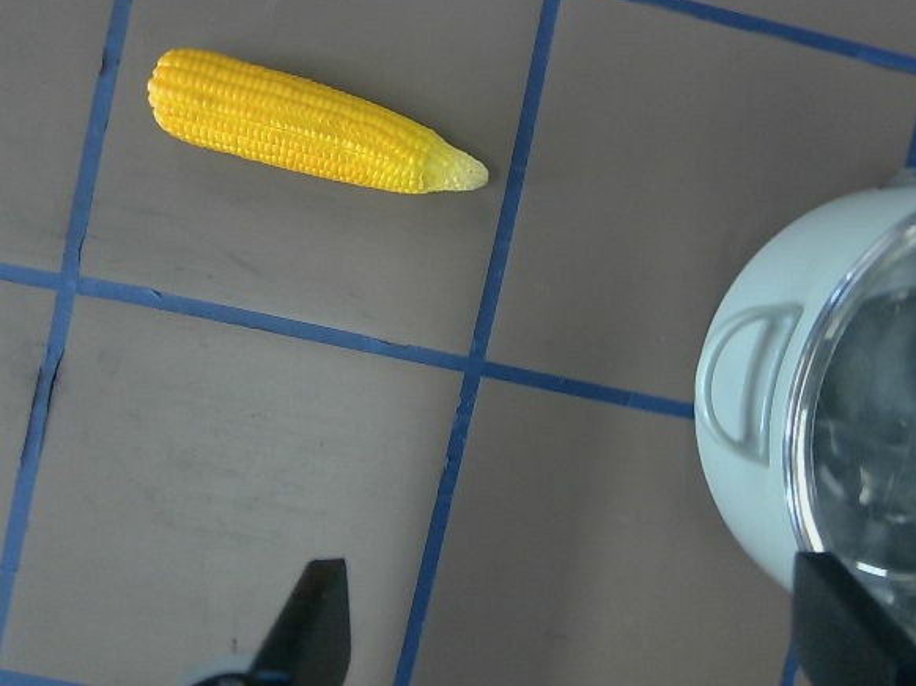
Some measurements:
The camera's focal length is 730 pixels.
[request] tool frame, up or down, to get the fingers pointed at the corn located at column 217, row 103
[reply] up
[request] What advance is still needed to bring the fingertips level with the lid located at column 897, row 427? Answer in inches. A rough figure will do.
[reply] 10 in
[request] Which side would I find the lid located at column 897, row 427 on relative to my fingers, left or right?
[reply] right
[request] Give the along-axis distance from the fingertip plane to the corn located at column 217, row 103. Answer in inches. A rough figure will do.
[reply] 9 in
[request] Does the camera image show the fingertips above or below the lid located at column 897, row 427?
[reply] below
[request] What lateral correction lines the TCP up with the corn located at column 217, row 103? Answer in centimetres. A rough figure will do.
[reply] left by 16 cm
